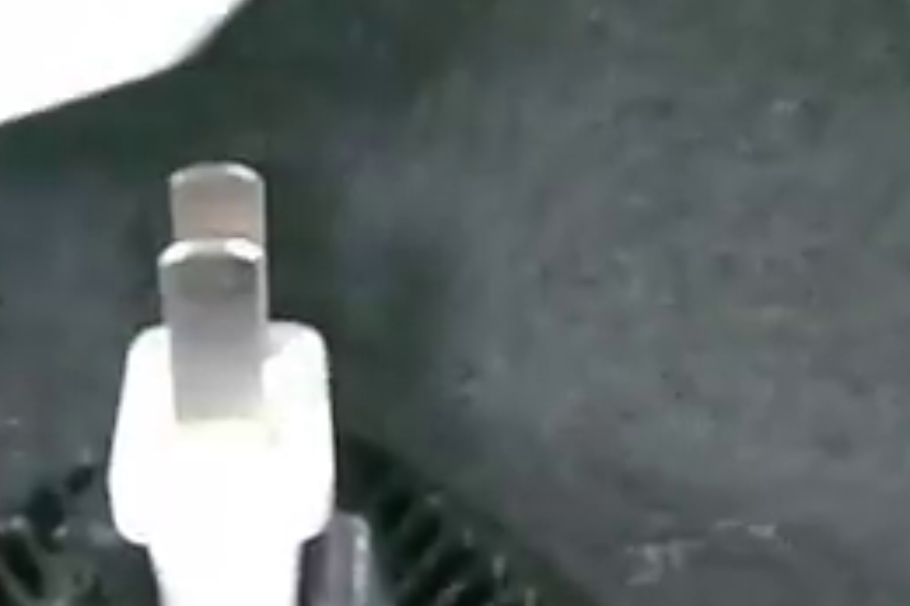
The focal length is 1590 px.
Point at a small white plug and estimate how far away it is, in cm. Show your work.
Position in the image: (218, 485)
Endpoints: (110, 488), (325, 518)
Apparent span = sqrt((325 - 110)^2 + (518 - 488)^2) = 217 px
Physical span ≈ 1.6 cm
Distance from the camera = focal length * physical span / apparent span = 1590 * 1.6 / 217 = 11.7 cm
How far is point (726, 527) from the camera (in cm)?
13.3
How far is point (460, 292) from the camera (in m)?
0.126
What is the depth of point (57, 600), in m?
0.109
